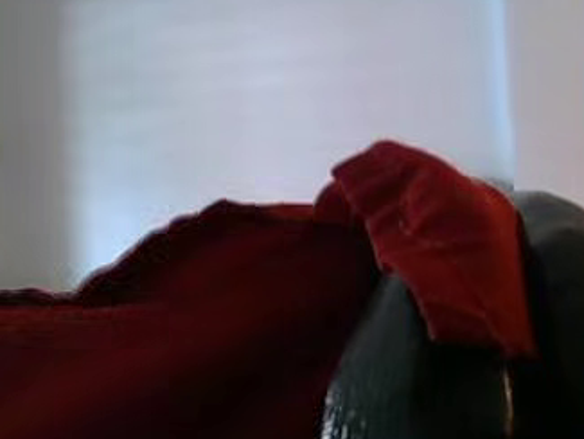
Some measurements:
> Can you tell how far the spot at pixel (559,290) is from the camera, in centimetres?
6.5 centimetres
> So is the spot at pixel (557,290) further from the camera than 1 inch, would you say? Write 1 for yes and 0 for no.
1
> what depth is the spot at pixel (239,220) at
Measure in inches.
4.7 inches
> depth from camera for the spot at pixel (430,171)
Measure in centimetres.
8.6 centimetres
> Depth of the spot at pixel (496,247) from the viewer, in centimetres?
7.2 centimetres
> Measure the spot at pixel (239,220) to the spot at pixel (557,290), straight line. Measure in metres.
0.064 metres
